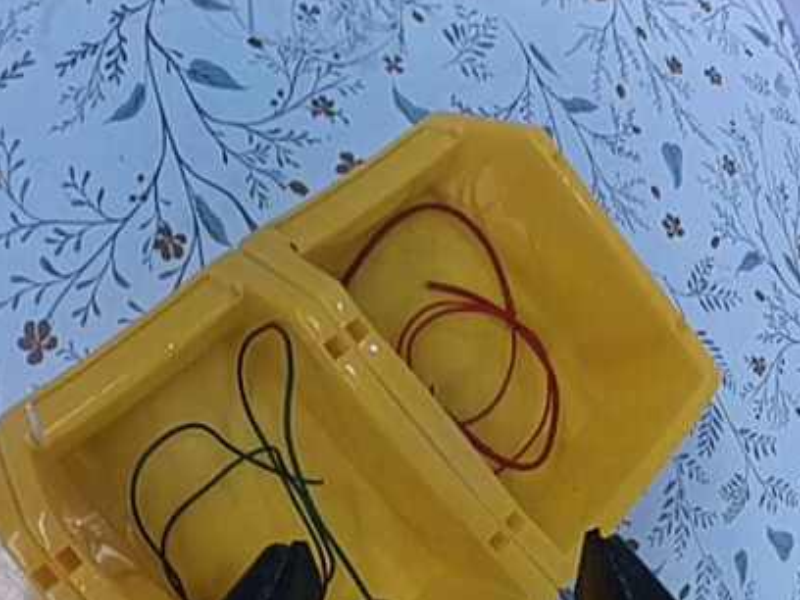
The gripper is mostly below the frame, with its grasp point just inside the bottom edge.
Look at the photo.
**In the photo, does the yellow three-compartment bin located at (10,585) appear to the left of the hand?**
Yes

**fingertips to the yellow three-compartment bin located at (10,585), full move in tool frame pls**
Left by 17.2 cm; down by 13.1 cm; forward by 6.4 cm

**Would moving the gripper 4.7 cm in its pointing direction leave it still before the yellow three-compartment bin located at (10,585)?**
Yes

